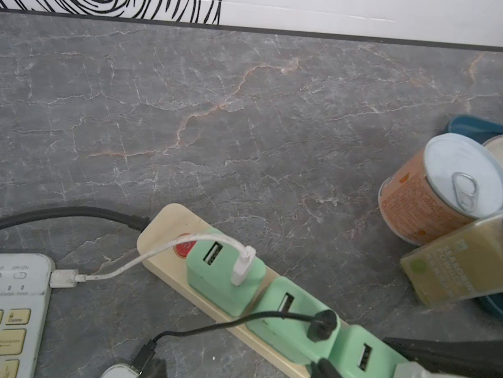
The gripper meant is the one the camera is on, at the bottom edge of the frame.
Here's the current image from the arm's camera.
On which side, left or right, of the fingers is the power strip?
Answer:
Hmm, left.
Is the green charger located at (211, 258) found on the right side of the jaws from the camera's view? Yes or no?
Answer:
no
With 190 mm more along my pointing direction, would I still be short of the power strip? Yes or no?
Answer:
no
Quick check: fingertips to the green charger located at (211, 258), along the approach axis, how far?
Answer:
About 61 mm, forward only.
